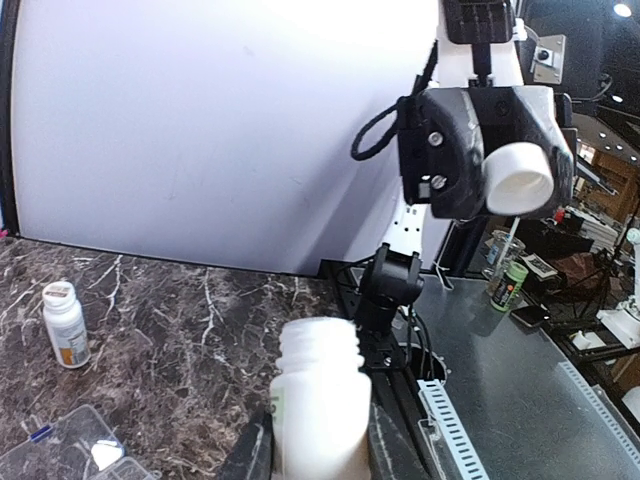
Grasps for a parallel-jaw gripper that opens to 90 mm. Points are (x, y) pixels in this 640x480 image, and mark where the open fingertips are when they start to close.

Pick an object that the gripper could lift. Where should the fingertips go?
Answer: [[32, 315], [92, 310]]

